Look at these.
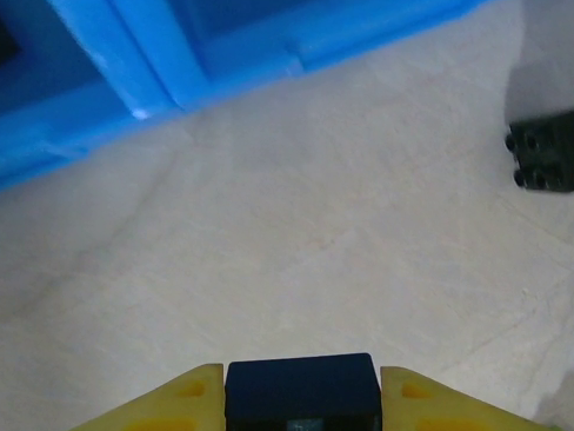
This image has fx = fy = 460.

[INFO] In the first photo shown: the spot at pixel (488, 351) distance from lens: 21.4 cm
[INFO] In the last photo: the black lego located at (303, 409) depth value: 8.0 cm
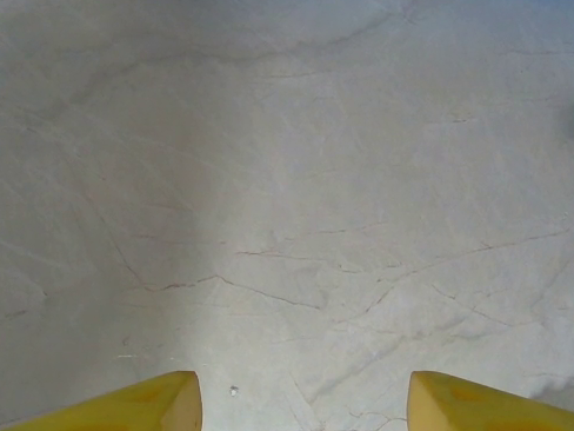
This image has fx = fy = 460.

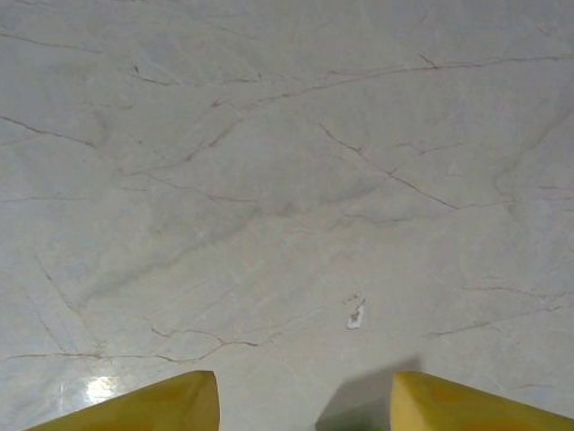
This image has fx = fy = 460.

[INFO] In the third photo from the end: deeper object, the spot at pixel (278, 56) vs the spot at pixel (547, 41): the spot at pixel (547, 41)
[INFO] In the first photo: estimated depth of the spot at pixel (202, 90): 14.4 cm
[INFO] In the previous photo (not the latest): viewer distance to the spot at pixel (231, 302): 24.5 cm
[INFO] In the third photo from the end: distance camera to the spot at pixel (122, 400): 21.1 cm
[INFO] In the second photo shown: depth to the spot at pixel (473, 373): 27.3 cm
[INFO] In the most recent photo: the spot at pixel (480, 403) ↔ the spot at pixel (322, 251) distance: 9.2 cm
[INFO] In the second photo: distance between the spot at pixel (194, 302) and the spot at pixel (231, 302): 1.9 cm
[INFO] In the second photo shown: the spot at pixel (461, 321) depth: 27.4 cm
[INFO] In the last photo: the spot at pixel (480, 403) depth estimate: 7.3 cm
